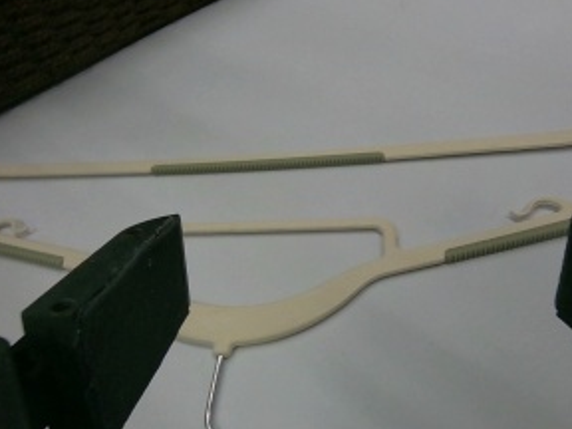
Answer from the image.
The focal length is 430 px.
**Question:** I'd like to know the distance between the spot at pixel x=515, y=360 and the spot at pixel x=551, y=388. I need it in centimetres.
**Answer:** Approx. 1.5 cm.

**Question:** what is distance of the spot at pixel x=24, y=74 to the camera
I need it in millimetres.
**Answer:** Approx. 372 mm.

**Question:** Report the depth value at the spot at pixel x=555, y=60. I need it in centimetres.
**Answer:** Approx. 28.8 cm.

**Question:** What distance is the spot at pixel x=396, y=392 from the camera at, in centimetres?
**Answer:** Approx. 16.6 cm.

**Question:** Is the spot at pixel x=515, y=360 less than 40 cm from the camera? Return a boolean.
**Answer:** True

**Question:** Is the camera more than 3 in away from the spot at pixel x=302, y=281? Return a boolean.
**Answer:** True

